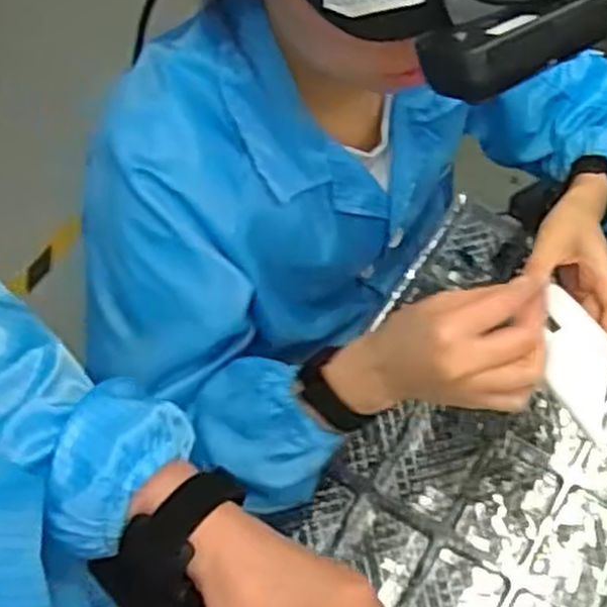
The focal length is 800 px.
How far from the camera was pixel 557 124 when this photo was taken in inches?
28.03

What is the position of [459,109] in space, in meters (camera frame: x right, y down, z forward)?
(0.132, -0.164, 0.662)

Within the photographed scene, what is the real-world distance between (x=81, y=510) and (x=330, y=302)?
1.253 ft

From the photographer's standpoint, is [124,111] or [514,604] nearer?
[124,111]

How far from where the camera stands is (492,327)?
18.18 inches

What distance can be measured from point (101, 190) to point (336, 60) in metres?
0.183

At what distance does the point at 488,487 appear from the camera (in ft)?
2.163

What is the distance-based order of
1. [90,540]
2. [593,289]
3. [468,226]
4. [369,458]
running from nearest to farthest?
[90,540], [593,289], [369,458], [468,226]

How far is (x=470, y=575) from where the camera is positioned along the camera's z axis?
63.7cm

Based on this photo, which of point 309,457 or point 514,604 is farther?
point 514,604

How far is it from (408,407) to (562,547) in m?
0.174

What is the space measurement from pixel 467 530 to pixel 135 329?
30.2 cm

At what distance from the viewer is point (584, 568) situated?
0.620 meters

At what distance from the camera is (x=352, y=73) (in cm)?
50.7

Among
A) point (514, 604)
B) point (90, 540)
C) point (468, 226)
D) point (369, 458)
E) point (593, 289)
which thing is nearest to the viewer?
point (90, 540)

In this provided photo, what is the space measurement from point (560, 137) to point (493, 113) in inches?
2.63

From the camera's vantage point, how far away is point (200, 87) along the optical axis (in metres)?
0.561

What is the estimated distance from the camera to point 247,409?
0.568 metres

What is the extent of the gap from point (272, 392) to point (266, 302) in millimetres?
94

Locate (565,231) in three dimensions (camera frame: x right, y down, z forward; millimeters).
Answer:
(192, -53, 565)

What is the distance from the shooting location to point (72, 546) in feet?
1.420

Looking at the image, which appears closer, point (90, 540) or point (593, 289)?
point (90, 540)

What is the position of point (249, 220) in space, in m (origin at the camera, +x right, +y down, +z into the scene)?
(-0.034, -0.058, 0.581)
